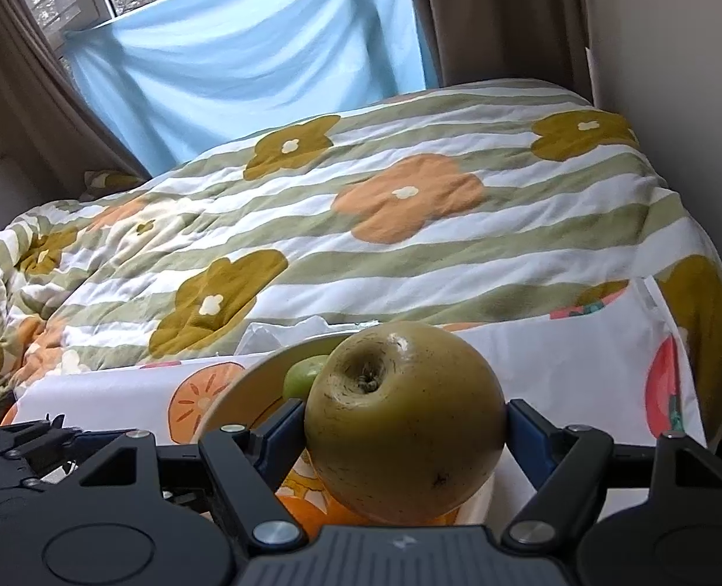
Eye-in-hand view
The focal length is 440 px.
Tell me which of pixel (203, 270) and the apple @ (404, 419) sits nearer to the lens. the apple @ (404, 419)
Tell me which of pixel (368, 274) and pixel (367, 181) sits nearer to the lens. pixel (368, 274)
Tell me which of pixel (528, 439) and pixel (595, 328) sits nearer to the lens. pixel (528, 439)
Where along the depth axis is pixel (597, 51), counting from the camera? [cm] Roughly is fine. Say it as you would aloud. one hundred centimetres
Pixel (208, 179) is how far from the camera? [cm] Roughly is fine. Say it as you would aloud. one hundred nineteen centimetres
